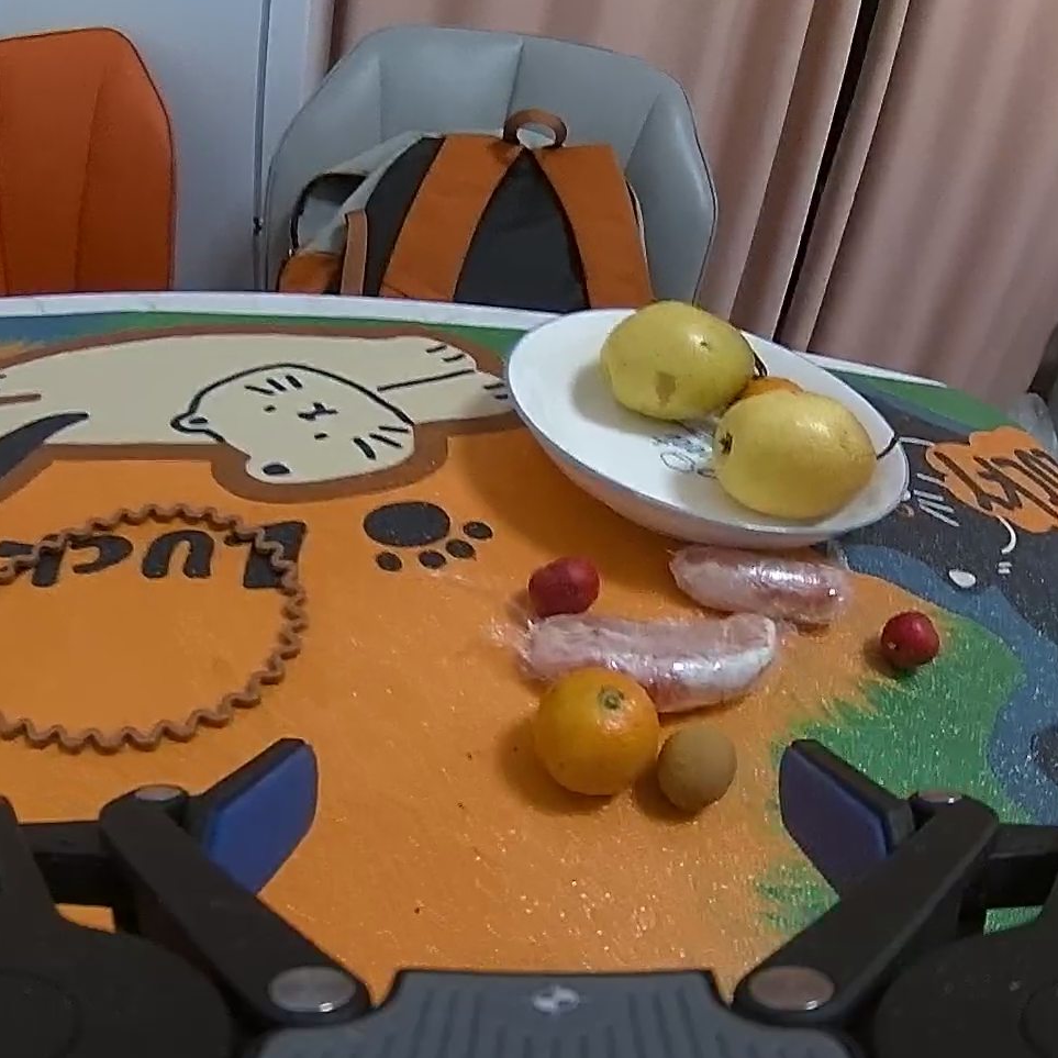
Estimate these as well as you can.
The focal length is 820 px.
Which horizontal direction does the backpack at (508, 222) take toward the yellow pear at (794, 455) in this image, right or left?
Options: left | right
right
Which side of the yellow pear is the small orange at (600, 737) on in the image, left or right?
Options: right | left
left
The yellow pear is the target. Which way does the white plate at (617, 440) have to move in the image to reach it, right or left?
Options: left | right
right
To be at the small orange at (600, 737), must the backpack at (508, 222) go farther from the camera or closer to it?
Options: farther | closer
closer
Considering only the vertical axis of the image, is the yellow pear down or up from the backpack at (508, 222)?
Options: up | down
down
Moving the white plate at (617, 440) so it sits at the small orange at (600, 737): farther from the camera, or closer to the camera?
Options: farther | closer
closer
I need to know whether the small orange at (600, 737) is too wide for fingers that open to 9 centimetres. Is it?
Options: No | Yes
No
